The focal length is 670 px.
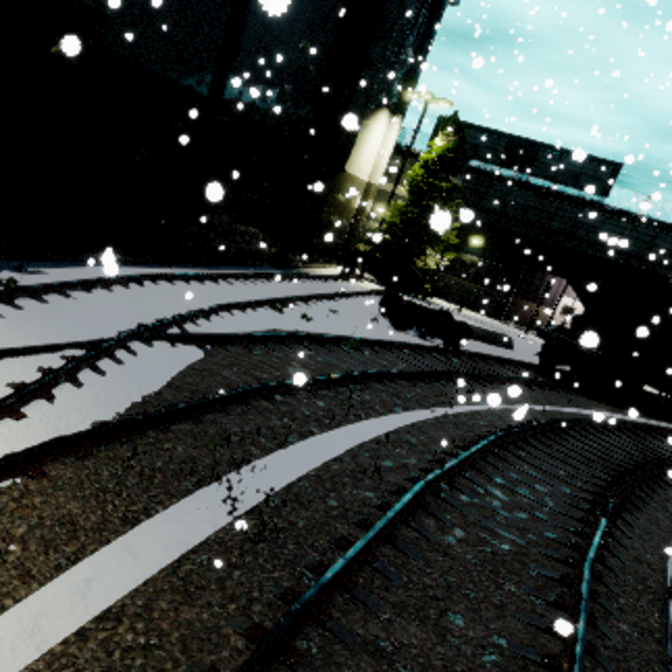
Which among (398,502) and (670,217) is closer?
(398,502)

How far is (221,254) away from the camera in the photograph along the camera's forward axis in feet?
82.2

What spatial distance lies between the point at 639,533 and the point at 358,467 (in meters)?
4.99

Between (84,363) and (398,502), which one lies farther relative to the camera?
(84,363)

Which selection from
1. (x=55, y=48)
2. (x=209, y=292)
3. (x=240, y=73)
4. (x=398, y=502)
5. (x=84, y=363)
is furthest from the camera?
(x=240, y=73)

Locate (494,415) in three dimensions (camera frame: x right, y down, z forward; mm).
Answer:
(3478, 1867, 16117)

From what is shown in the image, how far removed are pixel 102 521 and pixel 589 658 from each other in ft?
15.8

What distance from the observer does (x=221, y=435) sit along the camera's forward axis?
339 inches

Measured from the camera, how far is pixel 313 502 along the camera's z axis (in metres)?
7.81

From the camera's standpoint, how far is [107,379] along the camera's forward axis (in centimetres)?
864

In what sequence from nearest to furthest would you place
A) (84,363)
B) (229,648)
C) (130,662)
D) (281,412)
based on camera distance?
(130,662) → (229,648) → (84,363) → (281,412)

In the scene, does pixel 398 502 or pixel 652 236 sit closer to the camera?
pixel 398 502

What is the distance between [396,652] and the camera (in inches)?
219

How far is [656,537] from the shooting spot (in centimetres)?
1170

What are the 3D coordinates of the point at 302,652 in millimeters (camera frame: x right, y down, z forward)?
(-278, 2439, 5039)

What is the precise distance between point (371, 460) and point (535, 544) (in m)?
2.38

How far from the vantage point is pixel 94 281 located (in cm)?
1314

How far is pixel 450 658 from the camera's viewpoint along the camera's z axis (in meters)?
5.81

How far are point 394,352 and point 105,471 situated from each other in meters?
12.8

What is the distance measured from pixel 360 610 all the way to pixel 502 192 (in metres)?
37.6

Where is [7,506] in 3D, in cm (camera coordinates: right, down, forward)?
(-279, 145, 520)

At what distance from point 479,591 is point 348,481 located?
2.23m

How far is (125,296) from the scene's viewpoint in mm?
13522
